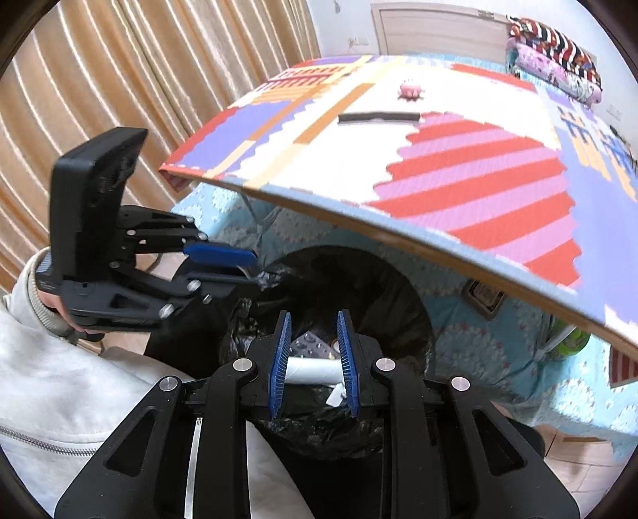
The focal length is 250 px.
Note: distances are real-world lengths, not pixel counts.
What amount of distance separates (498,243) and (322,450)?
0.776ft

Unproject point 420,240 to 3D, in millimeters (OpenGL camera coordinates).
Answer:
(66, 13, -149)

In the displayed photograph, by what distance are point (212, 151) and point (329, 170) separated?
0.218 meters

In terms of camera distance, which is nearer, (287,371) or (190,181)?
(287,371)

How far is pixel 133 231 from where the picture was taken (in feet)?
0.504

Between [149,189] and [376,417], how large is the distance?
4.994ft

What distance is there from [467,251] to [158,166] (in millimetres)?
1499

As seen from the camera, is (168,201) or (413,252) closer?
(413,252)

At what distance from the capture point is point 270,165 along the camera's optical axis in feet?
0.805

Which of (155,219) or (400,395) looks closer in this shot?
(400,395)

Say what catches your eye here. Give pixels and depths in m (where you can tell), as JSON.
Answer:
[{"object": "white tube", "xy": [311, 371], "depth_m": 0.332}, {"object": "green can", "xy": [572, 341]}, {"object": "small card", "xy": [485, 298], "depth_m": 0.351}, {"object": "black bag", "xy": [399, 296], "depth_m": 0.262}, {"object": "clear blister pack", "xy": [311, 345]}, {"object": "black strip", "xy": [379, 115], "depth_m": 0.243}]

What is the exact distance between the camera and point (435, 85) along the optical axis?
27.4cm

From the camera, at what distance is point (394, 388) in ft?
0.217

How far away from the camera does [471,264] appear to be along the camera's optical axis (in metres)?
0.133

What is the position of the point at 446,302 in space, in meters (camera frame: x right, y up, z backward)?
(0.220, -0.072, -0.376)

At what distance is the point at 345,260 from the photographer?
0.295m

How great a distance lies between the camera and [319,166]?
8.73 inches

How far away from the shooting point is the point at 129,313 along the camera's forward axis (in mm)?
107
